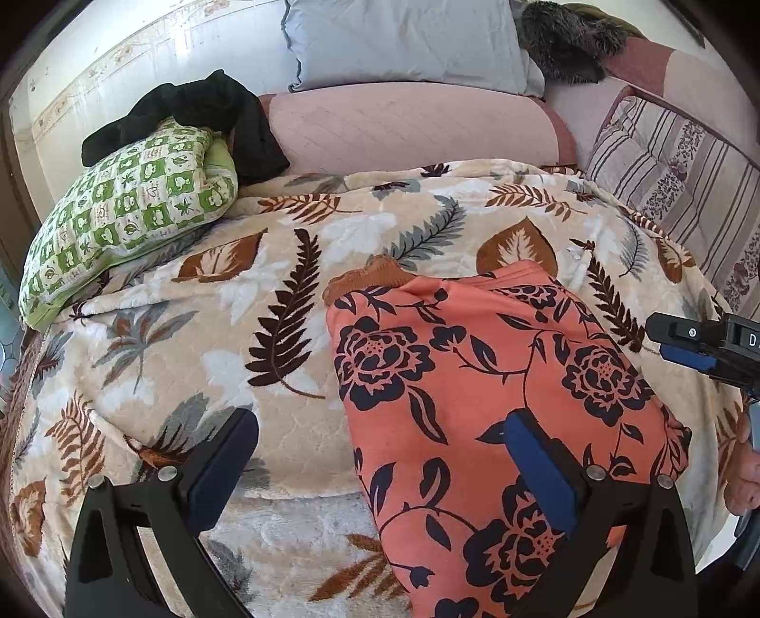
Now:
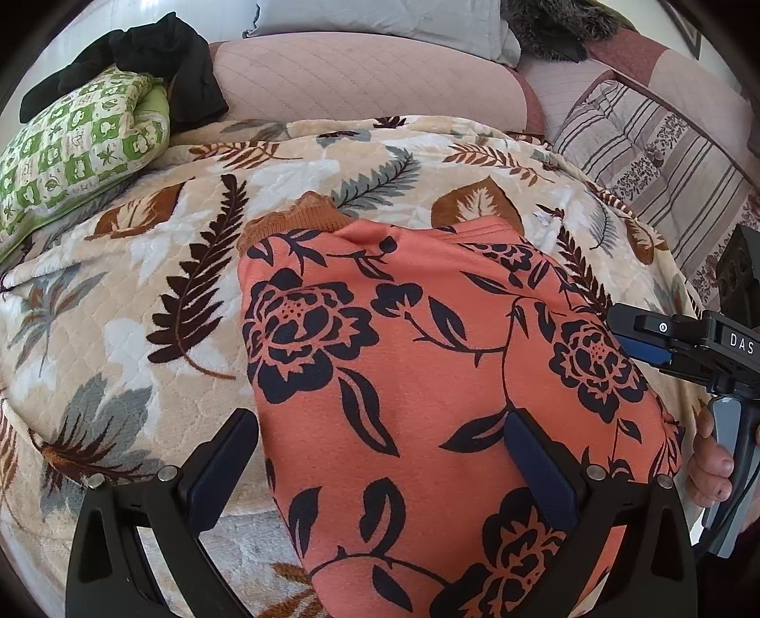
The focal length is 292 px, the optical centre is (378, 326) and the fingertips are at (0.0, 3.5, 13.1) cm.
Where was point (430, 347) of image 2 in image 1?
[470, 371]
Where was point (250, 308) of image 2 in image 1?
[340, 346]
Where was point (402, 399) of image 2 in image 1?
[451, 406]
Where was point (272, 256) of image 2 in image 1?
[355, 307]
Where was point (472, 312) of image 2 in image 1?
[503, 344]
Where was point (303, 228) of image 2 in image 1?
[377, 285]
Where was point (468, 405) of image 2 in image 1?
[497, 411]
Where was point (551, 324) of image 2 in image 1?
[566, 351]
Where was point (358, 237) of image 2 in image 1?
[418, 291]
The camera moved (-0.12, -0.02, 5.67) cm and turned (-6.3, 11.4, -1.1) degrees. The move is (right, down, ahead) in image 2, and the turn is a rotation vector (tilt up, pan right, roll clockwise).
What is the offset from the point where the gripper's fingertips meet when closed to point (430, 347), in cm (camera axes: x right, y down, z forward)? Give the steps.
In image 1: (470, 371)
Lens distortion: too large to triangulate
Depth by eye ≈ 12.3 cm
Right of the camera = (x - centre x) × depth / focal length = (430 - 378) × 12.3 / 292 = 2.2 cm
Down from the camera = (y - centre y) × depth / focal length = (347 - 326) × 12.3 / 292 = 0.9 cm
From the fingertips = (right, down, depth) - fingertips = (2.2, 0.9, 12.3) - (0.0, 3.5, 13.1) = (2.2, -2.6, -0.8) cm
Between the fingers? no
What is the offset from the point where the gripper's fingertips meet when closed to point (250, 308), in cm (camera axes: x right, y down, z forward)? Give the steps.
In image 1: (340, 346)
Lens distortion: too large to triangulate
Depth by eye ≈ 13.7 cm
Right of the camera ≈ -6.5 cm
Down from the camera ≈ -0.9 cm
From the fingertips = (right, down, depth) - fingertips = (-6.5, -0.9, 13.7) - (0.0, 3.5, 13.1) = (-6.5, -4.4, 0.6) cm
Between the fingers? no
